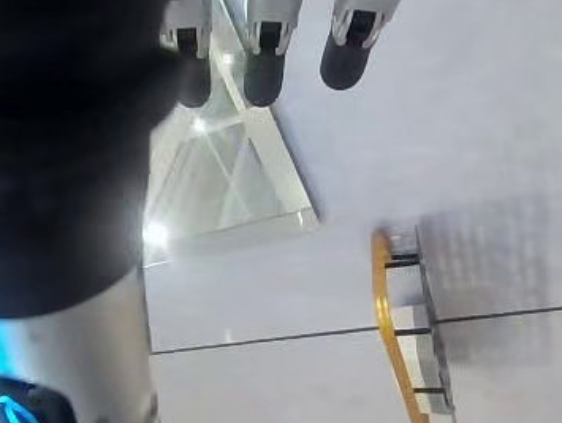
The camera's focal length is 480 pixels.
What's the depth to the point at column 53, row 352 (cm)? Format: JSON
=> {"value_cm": 7.3}
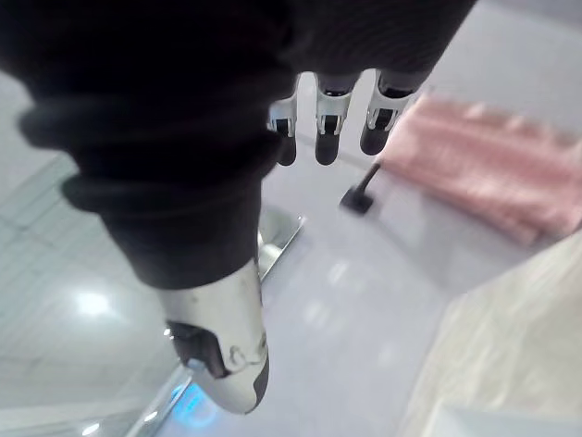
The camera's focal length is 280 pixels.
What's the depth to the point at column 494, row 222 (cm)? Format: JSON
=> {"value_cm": 51.0}
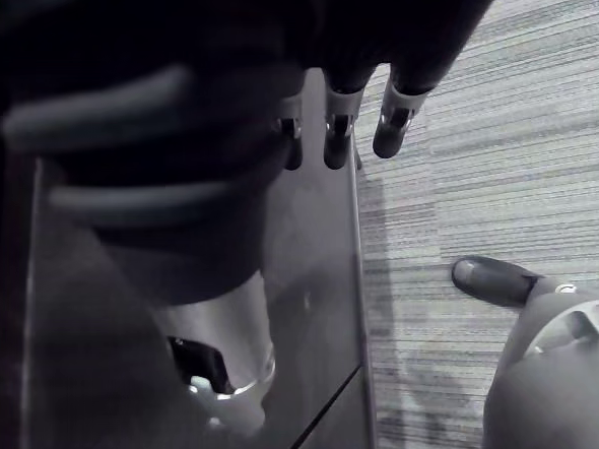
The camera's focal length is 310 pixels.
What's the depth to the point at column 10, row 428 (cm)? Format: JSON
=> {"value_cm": 5.6}
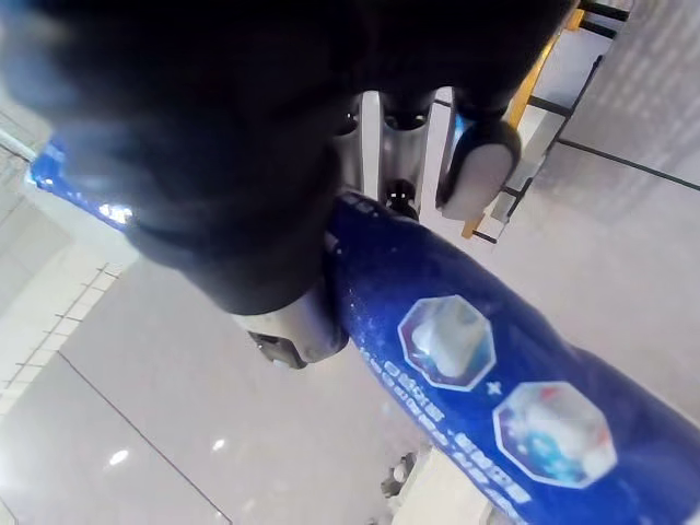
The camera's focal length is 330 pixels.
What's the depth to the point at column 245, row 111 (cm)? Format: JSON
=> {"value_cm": 4.8}
